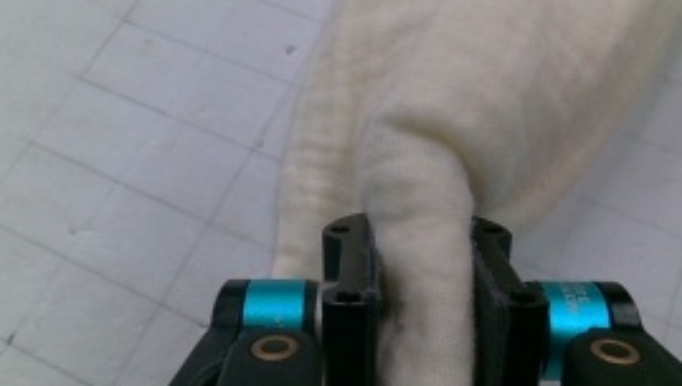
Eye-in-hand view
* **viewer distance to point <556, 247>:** 10.1 centimetres
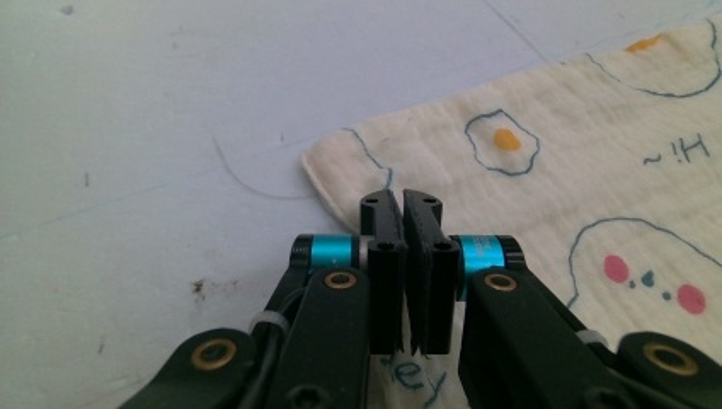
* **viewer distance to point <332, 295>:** 6.5 centimetres
